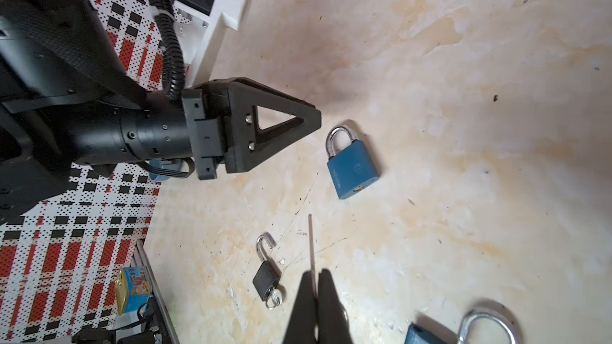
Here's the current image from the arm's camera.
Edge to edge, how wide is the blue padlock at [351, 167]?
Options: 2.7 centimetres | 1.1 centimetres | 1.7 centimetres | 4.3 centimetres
4.3 centimetres
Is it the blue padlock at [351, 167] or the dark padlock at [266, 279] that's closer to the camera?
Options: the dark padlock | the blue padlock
the blue padlock
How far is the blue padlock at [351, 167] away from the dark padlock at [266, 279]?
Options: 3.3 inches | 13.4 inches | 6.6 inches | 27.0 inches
6.6 inches
